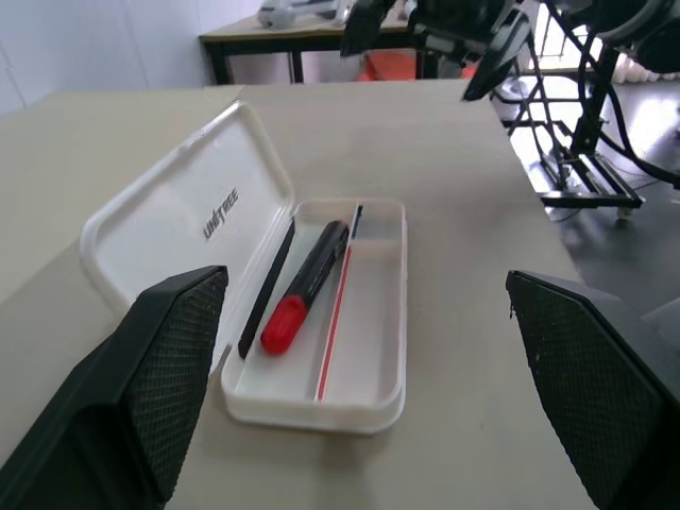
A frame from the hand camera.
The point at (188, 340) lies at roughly 7.8 cm from the camera.
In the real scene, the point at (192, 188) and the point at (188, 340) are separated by 16.5 cm, point to point.
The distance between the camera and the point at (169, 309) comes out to 7.2 cm.
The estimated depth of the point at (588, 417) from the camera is 7.0 cm.
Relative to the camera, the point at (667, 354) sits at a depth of 6.2 cm.
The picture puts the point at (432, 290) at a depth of 25.8 cm.
